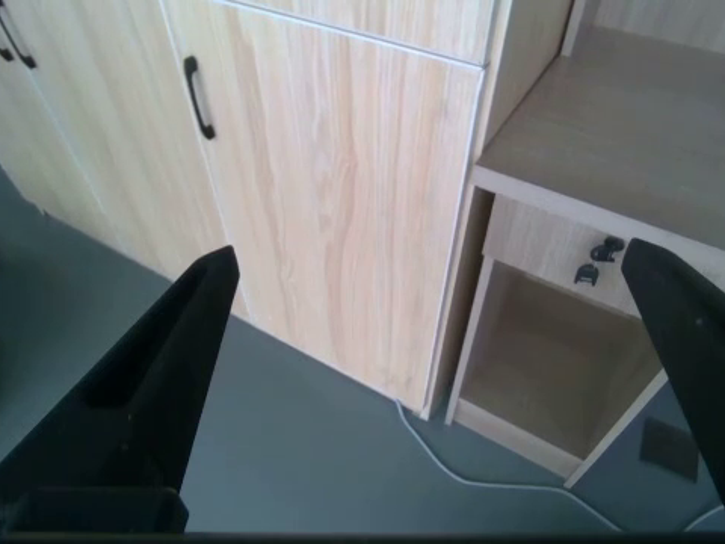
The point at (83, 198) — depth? It's roughly 43.5 inches from the lens.
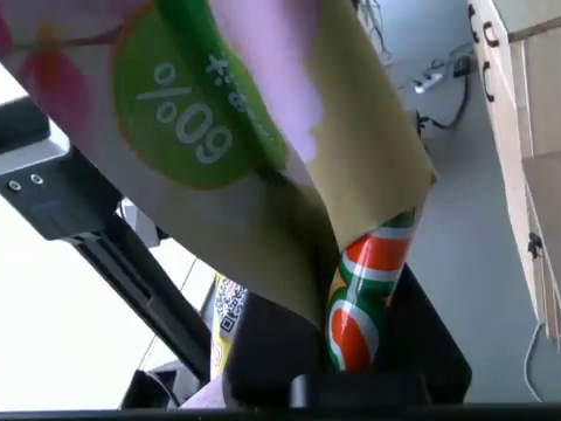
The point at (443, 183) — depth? It's roughly 68.2 inches from the lens.
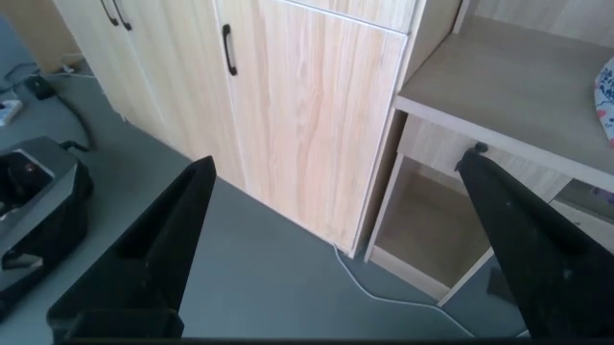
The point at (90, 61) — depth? It's roughly 44.7 inches from the lens.
